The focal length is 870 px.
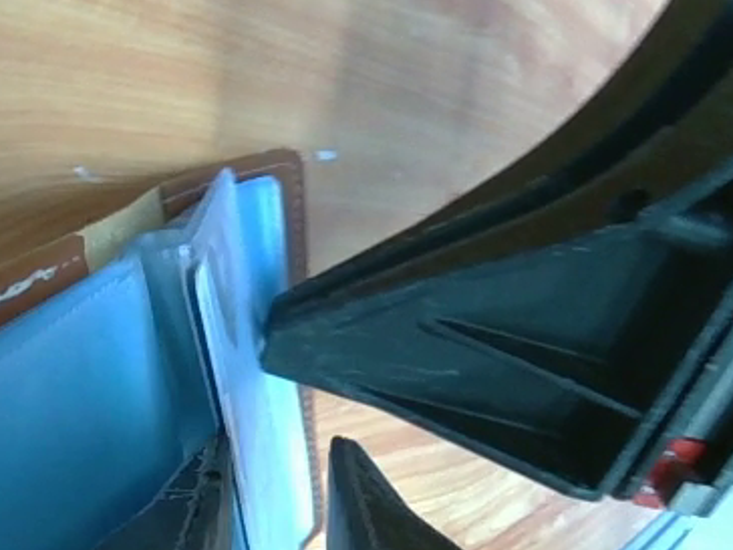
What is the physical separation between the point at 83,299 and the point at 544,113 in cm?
26.3

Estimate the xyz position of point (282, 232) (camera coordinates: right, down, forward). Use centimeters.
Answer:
(-2.0, -0.9, 20.1)

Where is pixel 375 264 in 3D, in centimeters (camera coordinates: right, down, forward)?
(0.1, -0.2, 19.4)

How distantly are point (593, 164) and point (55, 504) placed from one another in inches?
5.08

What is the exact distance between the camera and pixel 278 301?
195mm

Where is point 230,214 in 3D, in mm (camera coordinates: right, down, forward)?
(-28, -12, 176)

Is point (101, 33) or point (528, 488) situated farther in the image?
point (528, 488)

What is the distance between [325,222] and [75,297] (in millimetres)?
113

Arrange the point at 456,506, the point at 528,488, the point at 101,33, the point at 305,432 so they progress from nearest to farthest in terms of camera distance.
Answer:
the point at 101,33, the point at 305,432, the point at 456,506, the point at 528,488

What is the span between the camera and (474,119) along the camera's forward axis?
29.8cm

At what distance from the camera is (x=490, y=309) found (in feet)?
0.597

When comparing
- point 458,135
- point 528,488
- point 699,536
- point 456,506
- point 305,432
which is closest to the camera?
point 305,432

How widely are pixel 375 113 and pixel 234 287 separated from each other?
0.284 ft

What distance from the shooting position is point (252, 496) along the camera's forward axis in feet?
0.521

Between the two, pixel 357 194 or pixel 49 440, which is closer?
pixel 49 440

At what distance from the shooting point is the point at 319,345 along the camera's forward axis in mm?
187

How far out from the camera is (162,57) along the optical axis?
17.2 cm

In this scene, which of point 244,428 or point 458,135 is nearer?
point 244,428

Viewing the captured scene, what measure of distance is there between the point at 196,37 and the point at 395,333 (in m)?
0.073

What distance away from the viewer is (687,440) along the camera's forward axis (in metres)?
0.187

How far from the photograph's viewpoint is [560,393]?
19.1 centimetres

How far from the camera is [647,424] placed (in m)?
0.180
